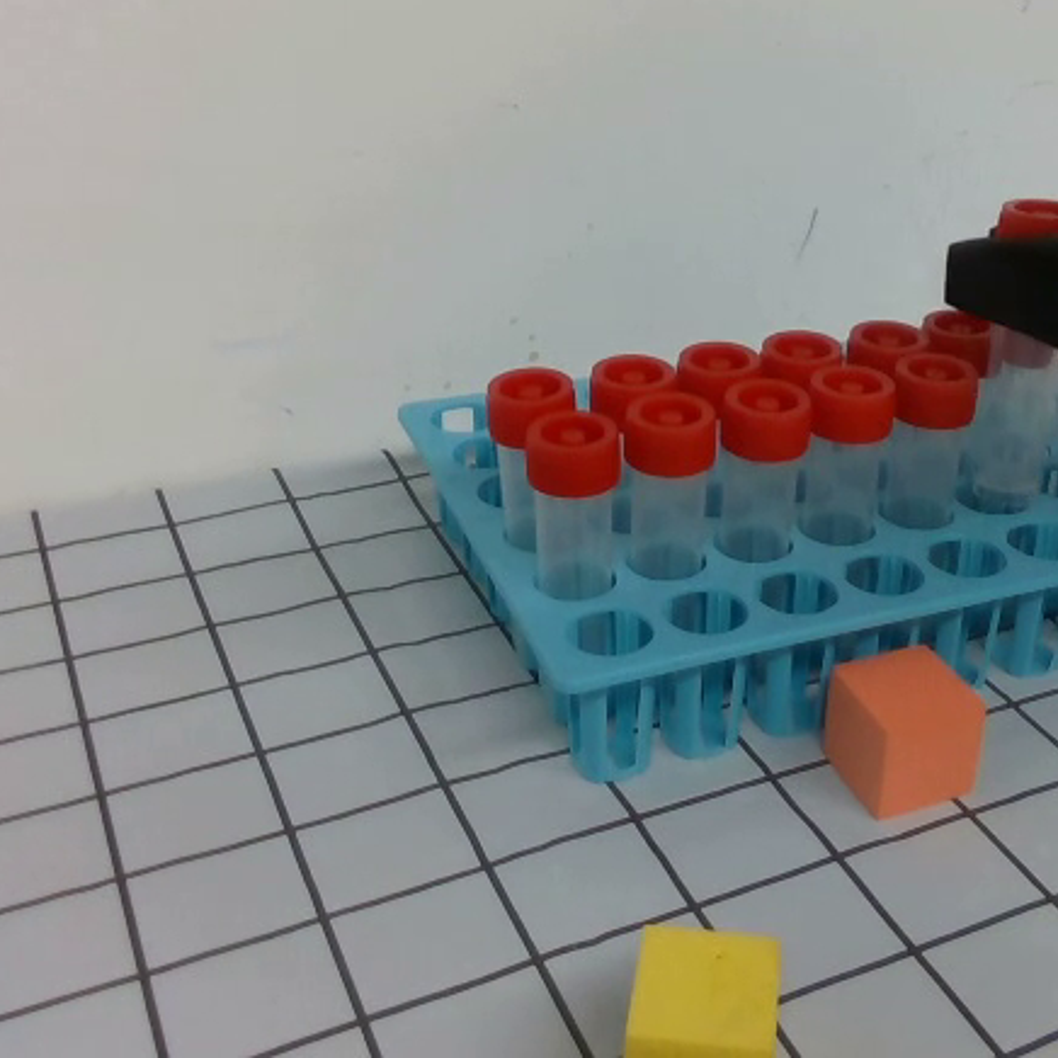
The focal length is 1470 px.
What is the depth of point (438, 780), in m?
0.446
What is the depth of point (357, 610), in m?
0.525
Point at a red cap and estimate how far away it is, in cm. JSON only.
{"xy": [530, 391], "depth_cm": 47.8}
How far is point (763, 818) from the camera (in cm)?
43.9
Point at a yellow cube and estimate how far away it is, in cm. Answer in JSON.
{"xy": [709, 986], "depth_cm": 34.7}
